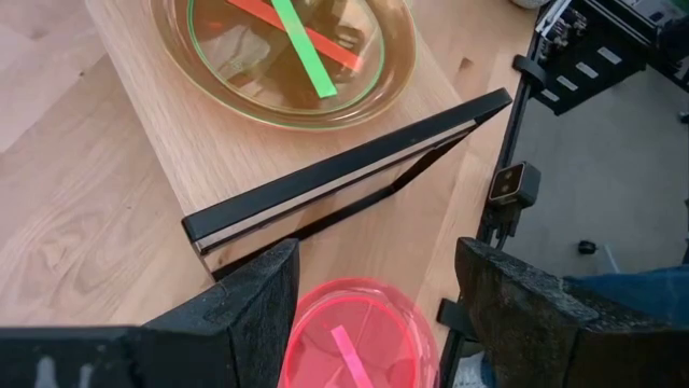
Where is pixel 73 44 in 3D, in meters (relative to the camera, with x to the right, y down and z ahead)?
(-0.255, -0.142, 0.321)

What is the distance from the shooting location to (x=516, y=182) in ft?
1.235

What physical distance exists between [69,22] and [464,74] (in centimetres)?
44.6

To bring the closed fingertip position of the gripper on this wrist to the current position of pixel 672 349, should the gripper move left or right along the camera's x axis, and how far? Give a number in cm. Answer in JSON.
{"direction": "right", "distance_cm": 3.0}

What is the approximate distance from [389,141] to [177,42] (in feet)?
0.416

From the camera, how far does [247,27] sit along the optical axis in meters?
0.214

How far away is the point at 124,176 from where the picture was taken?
0.991ft

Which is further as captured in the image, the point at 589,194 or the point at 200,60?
the point at 589,194

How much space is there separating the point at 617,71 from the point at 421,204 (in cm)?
57.0

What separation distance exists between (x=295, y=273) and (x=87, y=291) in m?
0.258

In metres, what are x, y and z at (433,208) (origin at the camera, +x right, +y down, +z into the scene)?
(0.097, 0.013, 0.394)

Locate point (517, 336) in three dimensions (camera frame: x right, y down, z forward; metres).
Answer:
(0.037, 0.030, 0.074)

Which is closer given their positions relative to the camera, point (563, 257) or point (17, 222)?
point (17, 222)

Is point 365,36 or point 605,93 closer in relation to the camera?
point 365,36

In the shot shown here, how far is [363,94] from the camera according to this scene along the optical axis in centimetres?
22.0

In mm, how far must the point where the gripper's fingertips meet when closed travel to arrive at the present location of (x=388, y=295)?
249

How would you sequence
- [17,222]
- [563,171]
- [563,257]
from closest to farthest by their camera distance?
[17,222], [563,257], [563,171]

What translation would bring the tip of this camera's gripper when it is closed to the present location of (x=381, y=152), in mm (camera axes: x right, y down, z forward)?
(8, -43, 78)

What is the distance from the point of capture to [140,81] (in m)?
0.185

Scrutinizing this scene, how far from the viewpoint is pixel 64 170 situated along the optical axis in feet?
0.947

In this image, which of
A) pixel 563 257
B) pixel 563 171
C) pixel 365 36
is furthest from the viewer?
pixel 563 171

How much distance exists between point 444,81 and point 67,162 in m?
0.314

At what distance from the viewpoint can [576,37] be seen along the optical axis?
65.2cm

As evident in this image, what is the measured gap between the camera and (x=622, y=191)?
1.848 meters

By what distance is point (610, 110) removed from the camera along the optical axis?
2030mm

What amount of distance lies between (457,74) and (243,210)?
0.409 metres

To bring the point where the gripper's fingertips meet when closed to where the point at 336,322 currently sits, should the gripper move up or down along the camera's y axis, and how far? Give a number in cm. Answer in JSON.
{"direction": "down", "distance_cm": 9.7}
